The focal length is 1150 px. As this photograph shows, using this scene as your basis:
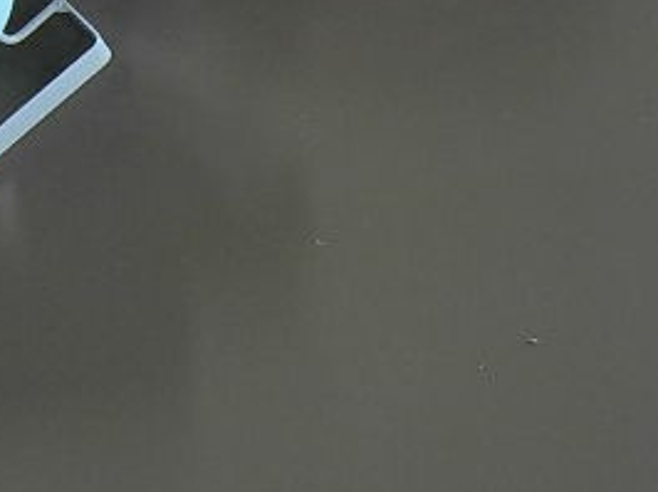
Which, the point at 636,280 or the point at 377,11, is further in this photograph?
the point at 377,11

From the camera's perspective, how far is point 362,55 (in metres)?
0.463

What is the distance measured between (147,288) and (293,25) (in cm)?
12.0

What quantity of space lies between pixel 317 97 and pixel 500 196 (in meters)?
0.083

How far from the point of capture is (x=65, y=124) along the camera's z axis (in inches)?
18.46

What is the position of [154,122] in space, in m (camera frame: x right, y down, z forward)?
(-0.067, -0.049, 0.465)

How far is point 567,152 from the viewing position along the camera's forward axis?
44.2 cm

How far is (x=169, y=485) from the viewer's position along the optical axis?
1.392ft

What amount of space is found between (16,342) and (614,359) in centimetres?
22.2

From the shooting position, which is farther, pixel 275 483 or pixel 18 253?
pixel 18 253

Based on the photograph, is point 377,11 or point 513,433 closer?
point 513,433

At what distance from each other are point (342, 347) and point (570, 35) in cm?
15.5

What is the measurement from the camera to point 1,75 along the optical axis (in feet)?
1.545

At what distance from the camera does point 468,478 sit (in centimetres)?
41.2

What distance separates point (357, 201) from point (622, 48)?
12.3cm

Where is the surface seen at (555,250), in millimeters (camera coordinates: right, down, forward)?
(86, 2, 432)

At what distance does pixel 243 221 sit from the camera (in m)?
0.449

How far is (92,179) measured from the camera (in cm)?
46.1

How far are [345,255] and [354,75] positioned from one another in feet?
0.245

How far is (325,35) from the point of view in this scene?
0.467 metres

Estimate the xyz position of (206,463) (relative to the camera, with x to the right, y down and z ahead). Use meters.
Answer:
(-0.044, 0.079, 0.425)
